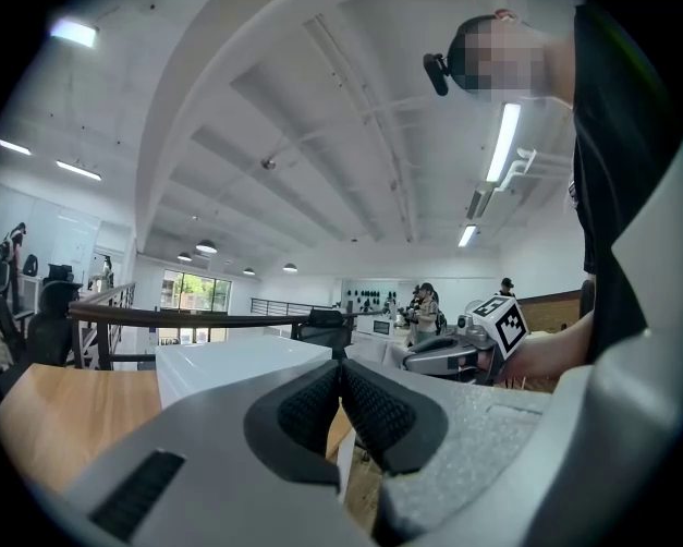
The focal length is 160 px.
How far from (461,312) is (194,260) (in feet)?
30.285

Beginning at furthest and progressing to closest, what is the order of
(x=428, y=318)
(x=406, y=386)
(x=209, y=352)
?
(x=428, y=318), (x=209, y=352), (x=406, y=386)

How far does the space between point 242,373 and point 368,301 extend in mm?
5714

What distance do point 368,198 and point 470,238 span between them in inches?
106.98

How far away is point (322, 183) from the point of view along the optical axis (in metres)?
3.340

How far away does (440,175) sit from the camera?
2567 mm

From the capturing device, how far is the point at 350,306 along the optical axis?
5.956m

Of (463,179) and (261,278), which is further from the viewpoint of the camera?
(261,278)

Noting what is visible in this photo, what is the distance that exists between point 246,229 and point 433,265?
6265 mm

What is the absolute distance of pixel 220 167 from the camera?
2633 millimetres

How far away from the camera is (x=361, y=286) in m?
6.025

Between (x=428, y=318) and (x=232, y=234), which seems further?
(x=232, y=234)

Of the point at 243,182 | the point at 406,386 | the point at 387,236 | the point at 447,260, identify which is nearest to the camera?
the point at 406,386

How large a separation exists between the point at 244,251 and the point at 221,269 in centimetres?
114.4

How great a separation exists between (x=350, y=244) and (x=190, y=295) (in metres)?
6.295

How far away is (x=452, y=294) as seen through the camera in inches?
177.85

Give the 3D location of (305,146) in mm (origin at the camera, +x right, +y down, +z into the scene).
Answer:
(-594, -2108, 2324)

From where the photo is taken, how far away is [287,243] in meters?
5.991

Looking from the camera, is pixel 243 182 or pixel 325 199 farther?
pixel 325 199

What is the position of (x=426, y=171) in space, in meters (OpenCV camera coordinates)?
(1.550, -1.875, 2.561)

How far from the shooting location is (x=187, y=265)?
4.762m

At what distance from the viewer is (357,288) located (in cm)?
604.3

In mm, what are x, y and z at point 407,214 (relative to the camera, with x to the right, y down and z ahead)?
(1595, -1436, 3701)
